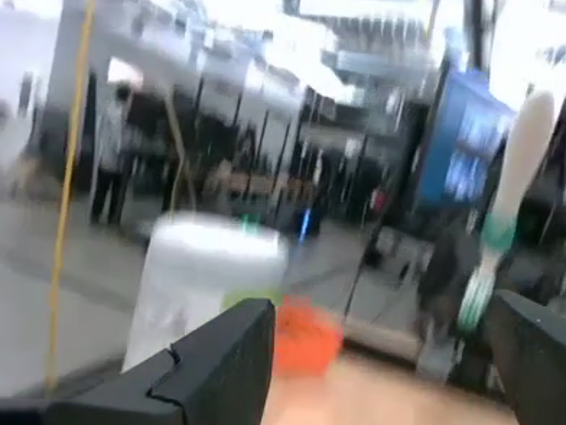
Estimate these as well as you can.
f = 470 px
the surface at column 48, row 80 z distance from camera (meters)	5.1
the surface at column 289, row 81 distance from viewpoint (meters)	4.9
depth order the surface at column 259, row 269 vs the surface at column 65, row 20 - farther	surface at column 65, row 20
